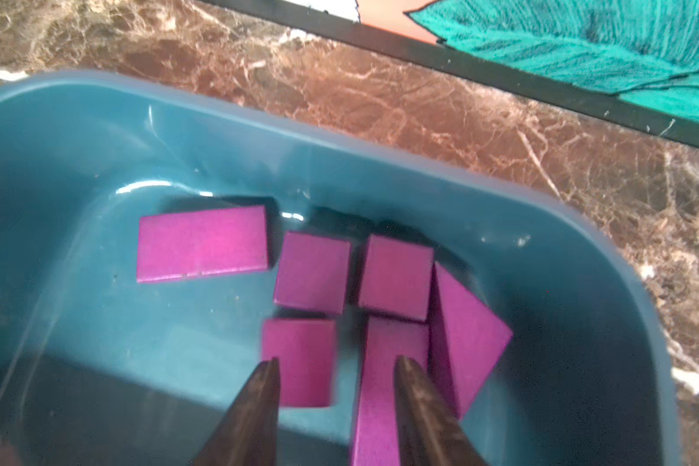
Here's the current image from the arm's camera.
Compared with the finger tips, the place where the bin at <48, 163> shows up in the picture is higher.
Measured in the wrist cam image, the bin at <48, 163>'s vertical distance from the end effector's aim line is 48 mm up.
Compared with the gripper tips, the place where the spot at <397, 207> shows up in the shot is higher.
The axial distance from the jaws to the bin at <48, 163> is 55 mm.
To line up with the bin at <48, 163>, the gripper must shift left.
